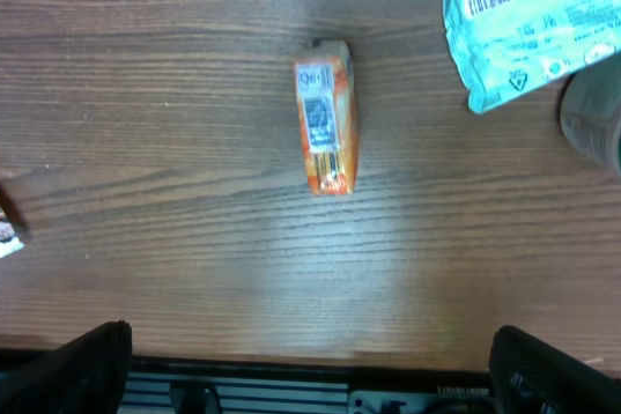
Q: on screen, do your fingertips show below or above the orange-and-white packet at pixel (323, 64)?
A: below
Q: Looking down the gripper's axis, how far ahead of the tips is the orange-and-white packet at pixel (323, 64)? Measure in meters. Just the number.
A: 0.117
